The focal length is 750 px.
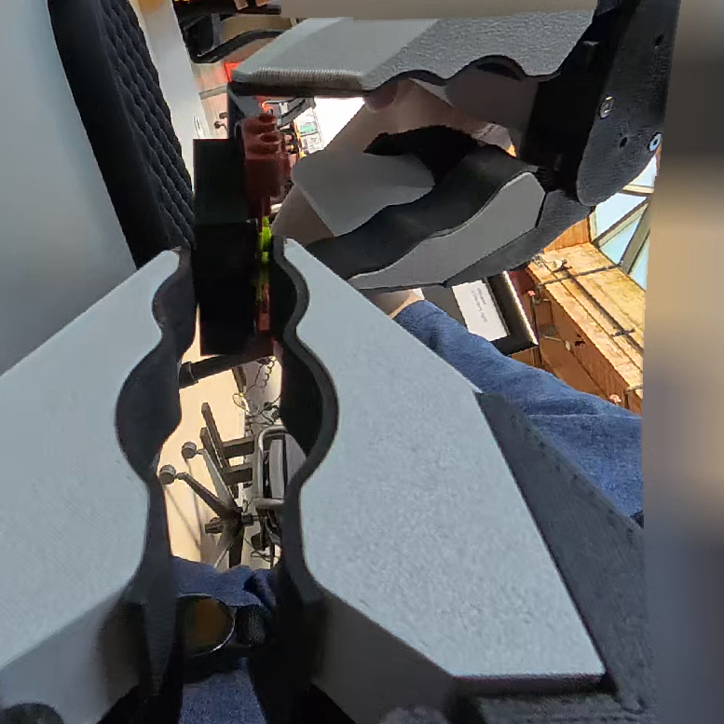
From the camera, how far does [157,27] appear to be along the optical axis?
0.578 metres

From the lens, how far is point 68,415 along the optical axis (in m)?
0.088

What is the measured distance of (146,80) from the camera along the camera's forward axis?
0.394m

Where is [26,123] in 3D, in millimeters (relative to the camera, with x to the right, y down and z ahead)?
(-124, -89, 255)

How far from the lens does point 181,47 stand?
0.697 metres

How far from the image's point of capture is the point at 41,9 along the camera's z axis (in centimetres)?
30.0

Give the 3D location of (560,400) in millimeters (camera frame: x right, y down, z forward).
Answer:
(103, 18, 435)

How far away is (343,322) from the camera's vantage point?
110 millimetres

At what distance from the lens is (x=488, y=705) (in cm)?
6.7

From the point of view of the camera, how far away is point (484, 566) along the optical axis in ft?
0.253

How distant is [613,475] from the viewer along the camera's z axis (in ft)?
1.267
